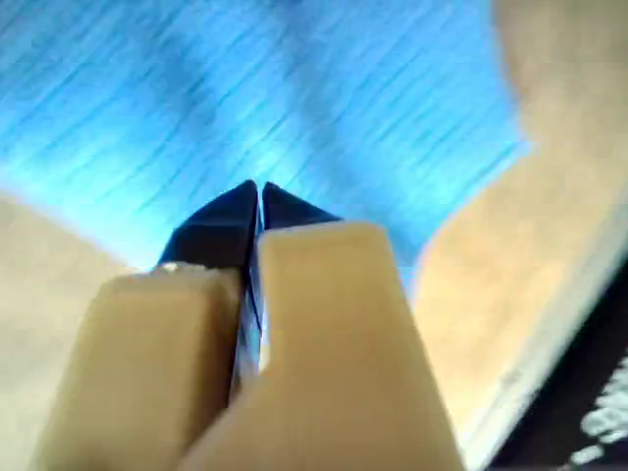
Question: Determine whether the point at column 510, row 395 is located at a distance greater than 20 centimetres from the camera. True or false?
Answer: true

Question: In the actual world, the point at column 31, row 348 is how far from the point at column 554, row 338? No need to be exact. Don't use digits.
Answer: thirty-seven centimetres

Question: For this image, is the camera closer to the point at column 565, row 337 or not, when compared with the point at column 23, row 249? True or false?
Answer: false

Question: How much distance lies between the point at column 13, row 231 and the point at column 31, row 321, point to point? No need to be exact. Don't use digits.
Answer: three centimetres

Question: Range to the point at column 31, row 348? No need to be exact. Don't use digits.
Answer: fourteen centimetres

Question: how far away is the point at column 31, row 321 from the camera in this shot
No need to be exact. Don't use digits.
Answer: fourteen centimetres

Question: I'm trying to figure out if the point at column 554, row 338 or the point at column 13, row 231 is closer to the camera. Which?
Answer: the point at column 13, row 231

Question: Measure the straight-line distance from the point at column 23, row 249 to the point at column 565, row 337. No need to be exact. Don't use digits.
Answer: thirty-nine centimetres

